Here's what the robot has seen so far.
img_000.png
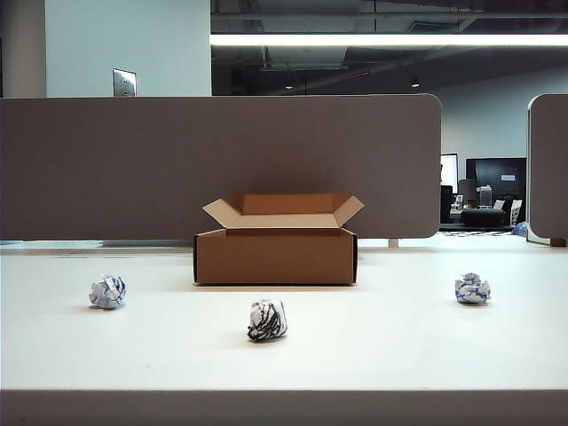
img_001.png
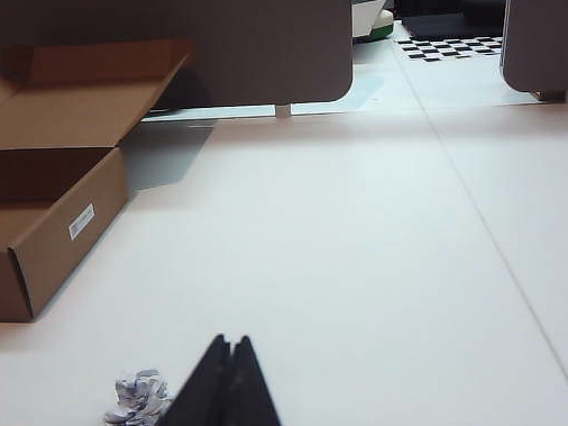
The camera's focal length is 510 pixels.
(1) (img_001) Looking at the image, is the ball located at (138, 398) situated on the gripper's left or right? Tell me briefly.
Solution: The ball located at (138, 398)? left.
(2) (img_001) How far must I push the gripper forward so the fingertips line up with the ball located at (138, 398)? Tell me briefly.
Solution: Estimated 11.5cm.
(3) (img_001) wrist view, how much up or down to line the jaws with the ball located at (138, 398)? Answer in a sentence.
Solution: Shift 18.8cm down to line up.
